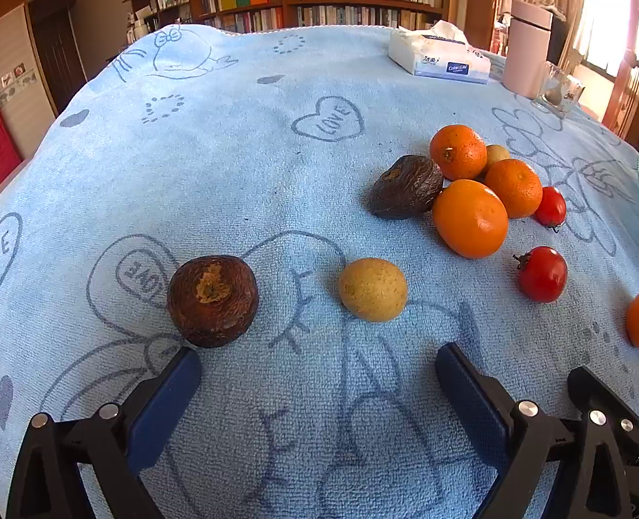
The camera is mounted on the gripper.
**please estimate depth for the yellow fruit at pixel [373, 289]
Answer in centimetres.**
The camera is 10.7 centimetres from the yellow fruit at pixel [373, 289].

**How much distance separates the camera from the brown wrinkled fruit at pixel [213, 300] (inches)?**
Looks like 4.1 inches.

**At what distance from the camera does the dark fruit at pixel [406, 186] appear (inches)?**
Close to 5.3 inches.

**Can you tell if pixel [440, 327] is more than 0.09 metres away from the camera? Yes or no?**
Yes

